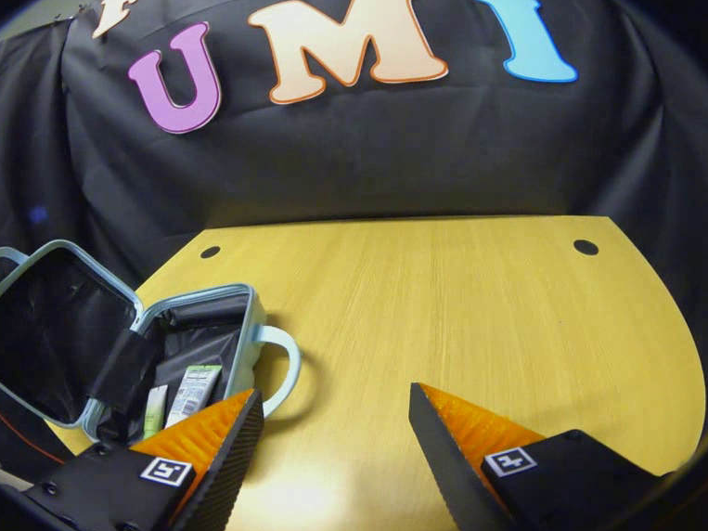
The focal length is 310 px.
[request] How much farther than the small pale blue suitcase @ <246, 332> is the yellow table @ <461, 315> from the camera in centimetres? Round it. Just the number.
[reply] 7
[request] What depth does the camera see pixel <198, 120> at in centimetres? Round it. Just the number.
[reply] 55
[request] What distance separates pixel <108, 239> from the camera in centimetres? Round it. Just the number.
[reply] 85
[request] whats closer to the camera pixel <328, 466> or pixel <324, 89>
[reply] pixel <328, 466>
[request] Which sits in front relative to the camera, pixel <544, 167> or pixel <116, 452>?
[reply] pixel <116, 452>
